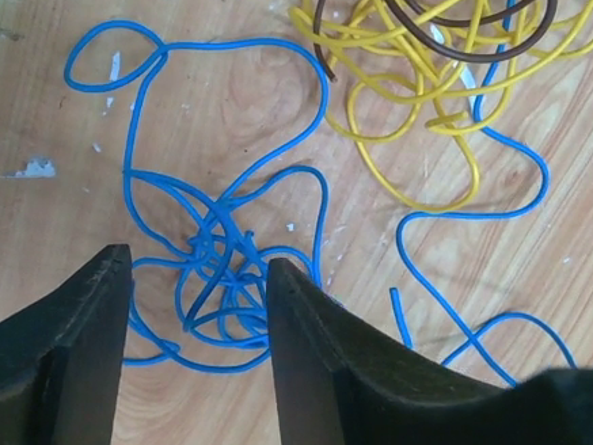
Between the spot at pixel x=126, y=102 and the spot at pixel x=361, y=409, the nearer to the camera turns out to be the spot at pixel x=361, y=409.
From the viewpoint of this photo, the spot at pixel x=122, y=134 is 179 millimeters away.
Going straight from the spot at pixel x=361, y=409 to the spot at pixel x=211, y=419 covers 182 millimeters.
